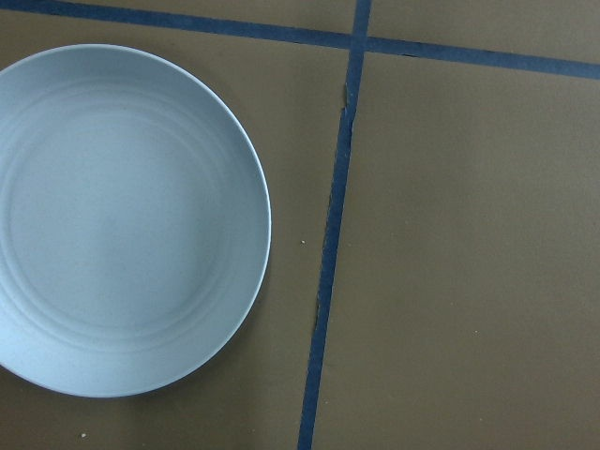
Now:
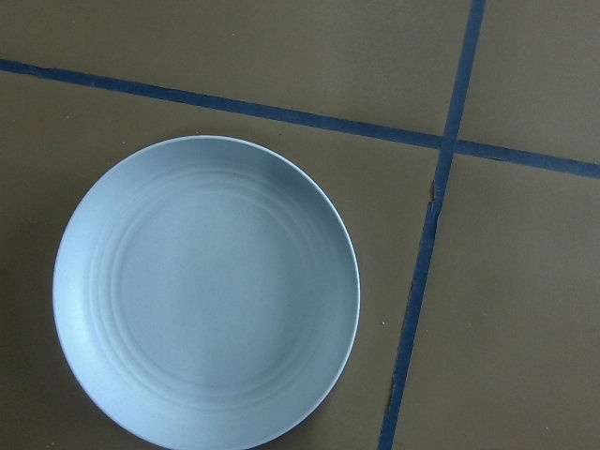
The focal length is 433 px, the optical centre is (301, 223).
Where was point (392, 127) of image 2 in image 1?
[296, 27]
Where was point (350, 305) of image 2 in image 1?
[263, 223]
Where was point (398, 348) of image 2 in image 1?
[321, 266]
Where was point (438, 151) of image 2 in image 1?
[347, 51]
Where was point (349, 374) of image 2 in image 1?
[272, 299]
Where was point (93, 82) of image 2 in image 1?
out of view
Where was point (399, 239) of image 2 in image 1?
[314, 151]
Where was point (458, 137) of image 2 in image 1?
[368, 34]
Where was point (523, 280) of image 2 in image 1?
[444, 183]
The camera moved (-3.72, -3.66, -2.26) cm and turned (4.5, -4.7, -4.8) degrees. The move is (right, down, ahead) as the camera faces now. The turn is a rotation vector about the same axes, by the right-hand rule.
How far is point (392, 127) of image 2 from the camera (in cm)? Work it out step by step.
Same point in image 1: (296, 27)
Lens distortion: small
Corrected for the turn = (296, 27) rotated by (-4.5, 4.7, 4.8) degrees = (346, 68)
Disparity in y = 68 - 127 = -59 px
Pixels from centre = 68 - 223 = -155 px
Depth = (focal length × move down - pixels from centre × move ahead) / disparity = (433 × (-3.66) - (-155) × (-2.26)) / (-59) = (-1584.78 - 350.3) / (-59) = -1935.08 / (-59) = 32.8 cm
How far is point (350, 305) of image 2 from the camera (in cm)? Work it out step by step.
Same point in image 1: (263, 223)
Lens distortion: small
Corrected for the turn = (263, 223) rotated by (-4.5, 4.7, 4.8) degrees = (297, 255)
Disparity in x = 297 - 350 = -53 px
Pixels from centre = 297 - 301 = -4 px
Depth = (focal length × move right - pixels from centre × move ahead) / disparity = (433 × (-3.72) - (-4) × (-2.26)) / (-53) = (-1610.76 - 9.04) / (-53) = -1619.8 / (-53) = 30.6 cm
